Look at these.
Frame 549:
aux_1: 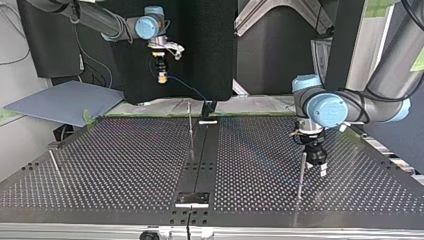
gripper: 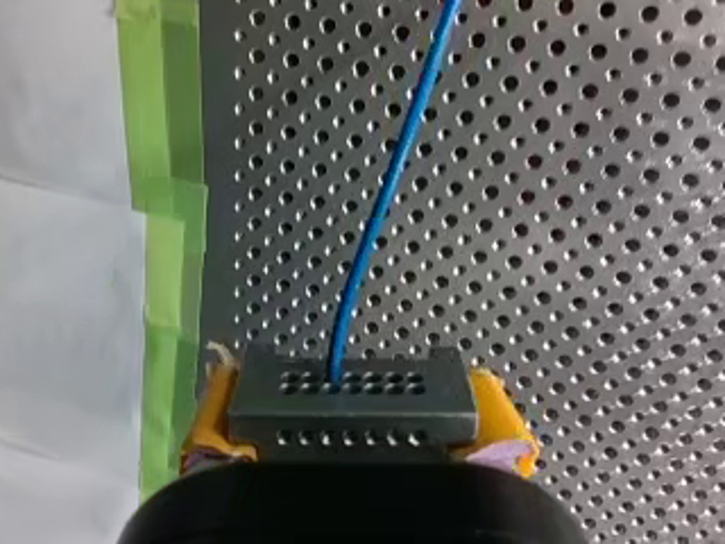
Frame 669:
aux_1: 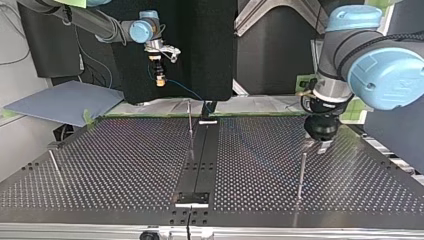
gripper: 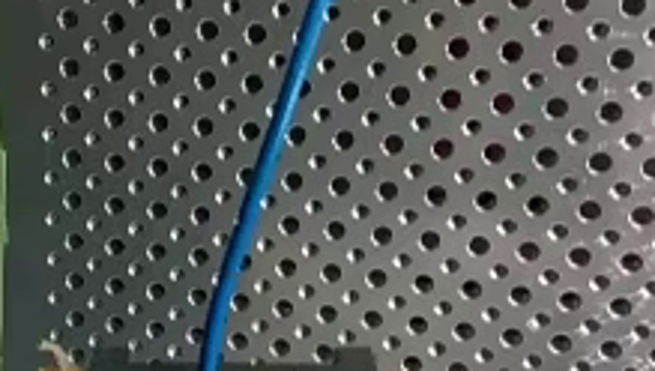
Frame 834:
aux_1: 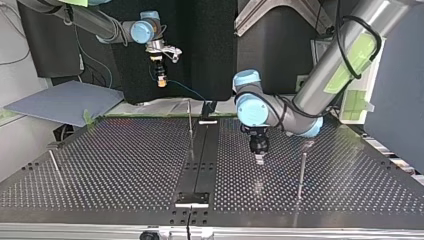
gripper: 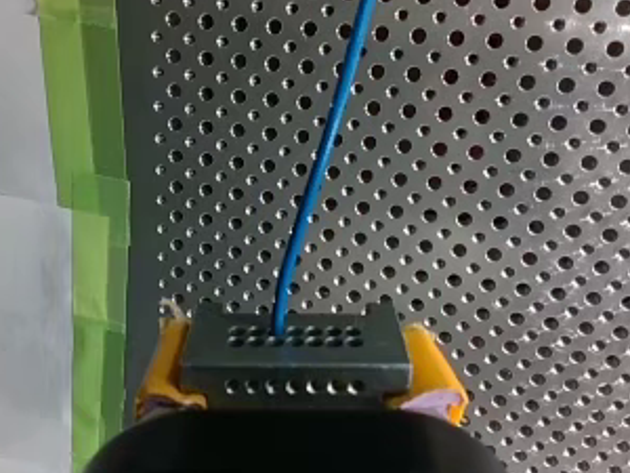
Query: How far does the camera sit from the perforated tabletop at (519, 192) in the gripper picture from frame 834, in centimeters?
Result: roughly 37.0 cm
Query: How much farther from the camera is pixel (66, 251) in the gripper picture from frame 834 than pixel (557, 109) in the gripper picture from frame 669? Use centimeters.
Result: 5.9 cm
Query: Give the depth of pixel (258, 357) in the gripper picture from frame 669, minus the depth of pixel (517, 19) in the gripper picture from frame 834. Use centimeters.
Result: 7.8 cm
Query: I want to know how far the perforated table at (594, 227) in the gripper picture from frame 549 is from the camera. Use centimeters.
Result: roughly 38.7 cm
